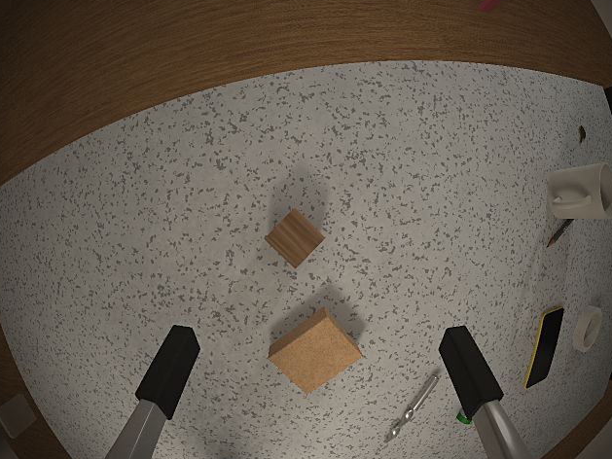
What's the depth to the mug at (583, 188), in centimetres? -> 22.1 cm.
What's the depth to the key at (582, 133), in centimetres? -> 29.1 cm.
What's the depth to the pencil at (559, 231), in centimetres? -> 28.6 cm.
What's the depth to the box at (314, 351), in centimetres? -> 24.7 cm.
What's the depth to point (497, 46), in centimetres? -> 110.6 cm.
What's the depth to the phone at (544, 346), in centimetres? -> 29.5 cm.
